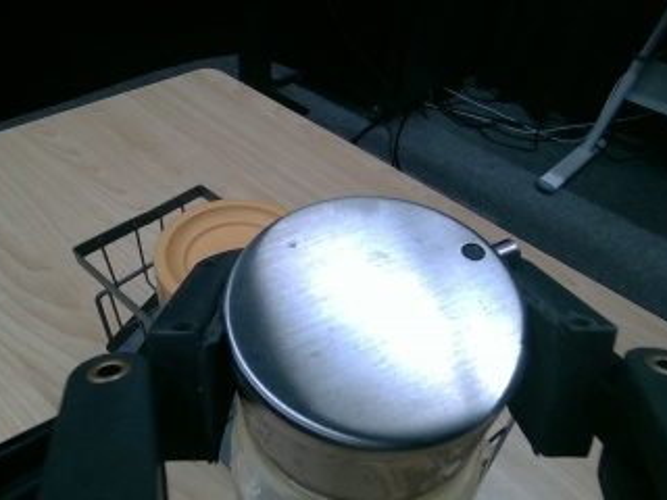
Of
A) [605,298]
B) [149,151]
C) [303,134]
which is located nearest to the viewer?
[605,298]

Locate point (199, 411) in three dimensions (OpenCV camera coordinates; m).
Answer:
(-0.020, 0.024, 0.067)

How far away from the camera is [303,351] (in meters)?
0.061

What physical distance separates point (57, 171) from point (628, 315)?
21.95 inches

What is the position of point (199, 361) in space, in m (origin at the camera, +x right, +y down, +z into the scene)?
(-0.020, 0.016, 0.065)

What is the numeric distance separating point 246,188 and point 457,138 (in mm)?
1522

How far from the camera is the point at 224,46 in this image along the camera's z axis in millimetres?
1345

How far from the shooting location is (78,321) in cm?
32.9

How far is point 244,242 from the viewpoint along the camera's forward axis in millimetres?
232

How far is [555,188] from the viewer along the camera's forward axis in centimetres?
160.9

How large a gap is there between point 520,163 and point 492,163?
11.2 centimetres

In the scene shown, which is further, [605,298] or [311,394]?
[605,298]

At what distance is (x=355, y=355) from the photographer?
0.061 m

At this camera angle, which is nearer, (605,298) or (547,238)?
(605,298)

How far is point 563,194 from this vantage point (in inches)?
64.18

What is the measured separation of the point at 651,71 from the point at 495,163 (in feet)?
2.210

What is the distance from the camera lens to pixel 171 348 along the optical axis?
0.065m
